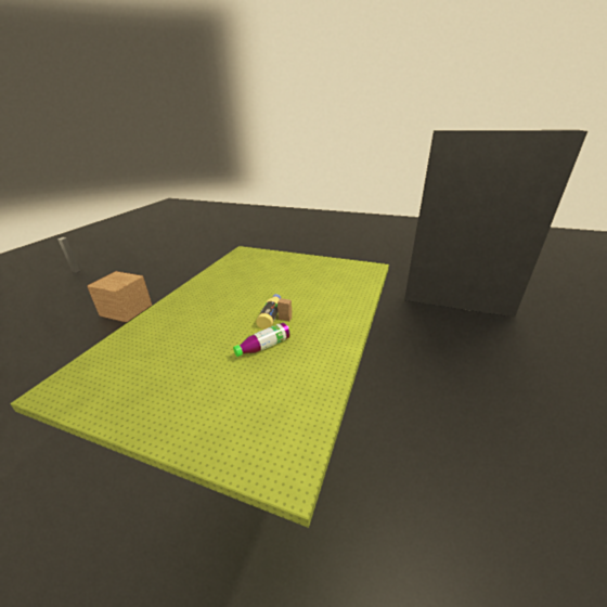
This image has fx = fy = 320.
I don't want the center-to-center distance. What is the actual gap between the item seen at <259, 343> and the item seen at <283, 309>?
Around 2.5 in
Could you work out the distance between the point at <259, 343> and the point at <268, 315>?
Around 4.9 in
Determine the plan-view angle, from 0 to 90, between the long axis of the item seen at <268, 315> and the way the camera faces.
Around 11 deg
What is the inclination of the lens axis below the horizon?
Around 31 deg
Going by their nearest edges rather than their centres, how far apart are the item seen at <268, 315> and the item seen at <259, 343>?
Around 1.2 in
